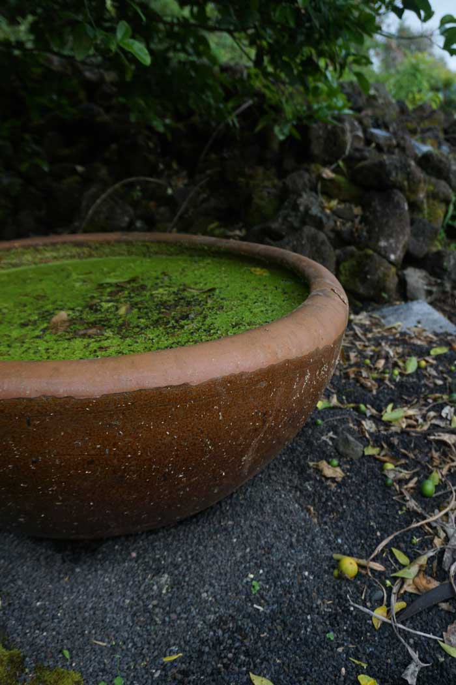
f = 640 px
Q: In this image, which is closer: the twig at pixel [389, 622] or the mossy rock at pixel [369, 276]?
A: the twig
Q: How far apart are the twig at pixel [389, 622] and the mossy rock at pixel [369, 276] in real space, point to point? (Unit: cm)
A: 117.8cm
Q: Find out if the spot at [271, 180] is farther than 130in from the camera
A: no
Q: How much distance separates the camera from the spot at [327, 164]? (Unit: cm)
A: 224.4cm
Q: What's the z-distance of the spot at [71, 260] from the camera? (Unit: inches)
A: 61.4in
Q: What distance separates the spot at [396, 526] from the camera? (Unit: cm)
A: 134.8cm
